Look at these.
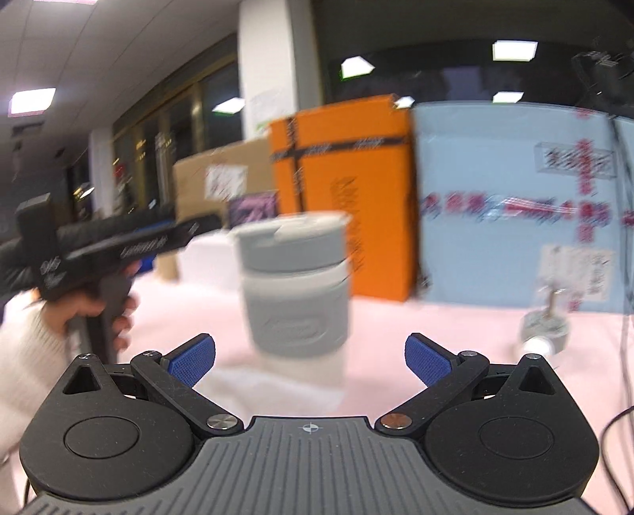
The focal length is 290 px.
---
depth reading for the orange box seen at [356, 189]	15.1 inches
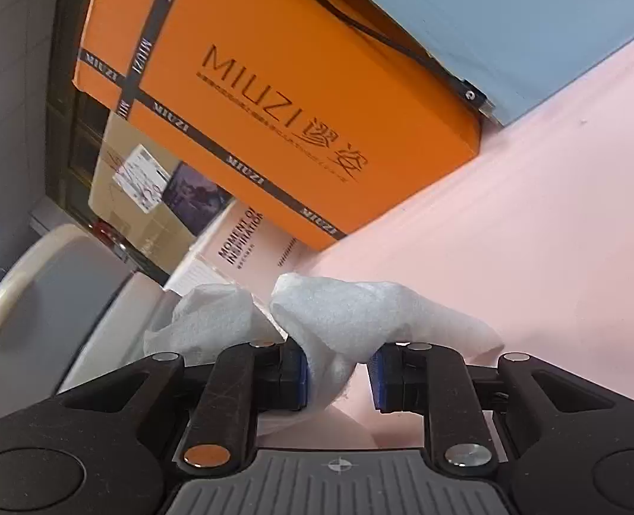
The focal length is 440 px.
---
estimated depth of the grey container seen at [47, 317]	4.4 inches
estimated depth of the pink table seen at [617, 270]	5.4 inches
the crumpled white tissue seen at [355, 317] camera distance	4.3 inches
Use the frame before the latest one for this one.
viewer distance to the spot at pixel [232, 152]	22.6 inches
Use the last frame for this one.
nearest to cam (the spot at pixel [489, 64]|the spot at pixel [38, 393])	the spot at pixel [38, 393]
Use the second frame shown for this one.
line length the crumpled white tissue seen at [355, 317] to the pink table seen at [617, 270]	4.2 inches
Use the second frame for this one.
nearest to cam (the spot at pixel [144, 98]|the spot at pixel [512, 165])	the spot at pixel [512, 165]
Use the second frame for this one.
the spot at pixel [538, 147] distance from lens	9.0 inches
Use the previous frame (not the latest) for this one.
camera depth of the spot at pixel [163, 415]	2.1 inches
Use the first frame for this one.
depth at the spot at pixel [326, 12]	75.2 inches
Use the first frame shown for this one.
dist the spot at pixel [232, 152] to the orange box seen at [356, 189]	12.7 inches
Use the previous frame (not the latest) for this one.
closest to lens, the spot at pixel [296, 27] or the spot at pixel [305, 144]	the spot at pixel [305, 144]
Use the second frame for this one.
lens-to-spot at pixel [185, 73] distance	12.0 inches
